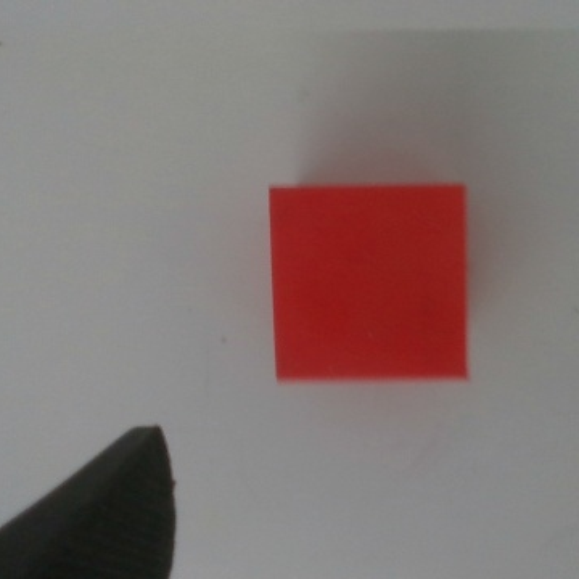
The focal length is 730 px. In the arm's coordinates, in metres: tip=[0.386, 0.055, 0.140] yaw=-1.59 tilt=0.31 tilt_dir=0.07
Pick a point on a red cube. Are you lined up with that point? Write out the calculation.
Red cube: at (370, 282)
Spot straight below the gripper: (406, 390)
Error right in the picture ≈ -0.008 m
Error up in the picture ≈ 0.027 m
Picture right, in the arm's axes = (cos(yaw), sin(yaw)) = (cos(-1.59), sin(-1.59)) = (-0.019, -1.000)
Picture up, in the arm's axes = (-sin(yaw), cos(yaw)) = (1.000, -0.019)
Move = error right × picture right + error up × picture up = -0.008 × (-0.019, -1.000) + 0.027 × (1.000, -0.019) = (0.027, 0.007) m
Goal = tip + move = (0.386, 0.055) + (0.027, 0.007) = (0.413, 0.062) m
Distance to move = √(0.027² + 0.007²) = 0.028 m
Lined up (within 0.02 m)? 0.028 ≥ 0.02, so no
